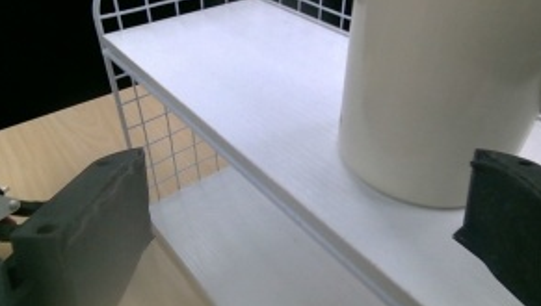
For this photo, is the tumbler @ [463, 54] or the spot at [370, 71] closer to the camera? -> tumbler @ [463, 54]
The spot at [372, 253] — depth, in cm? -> 15.0
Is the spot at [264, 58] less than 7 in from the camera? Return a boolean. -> False
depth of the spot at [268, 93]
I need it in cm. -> 24.0
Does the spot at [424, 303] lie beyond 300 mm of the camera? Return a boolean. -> False
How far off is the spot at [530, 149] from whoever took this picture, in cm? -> 20.1
